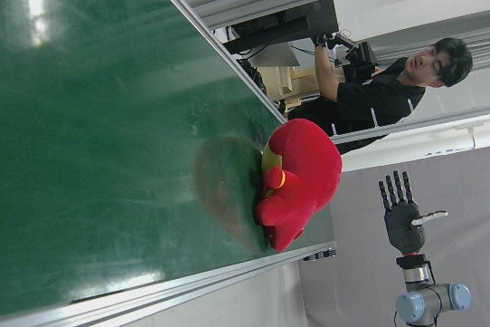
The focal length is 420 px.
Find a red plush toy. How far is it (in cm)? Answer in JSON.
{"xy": [302, 159], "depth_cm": 57.9}
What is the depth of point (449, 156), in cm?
160.9
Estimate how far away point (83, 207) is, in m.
0.22
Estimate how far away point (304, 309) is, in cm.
171.2
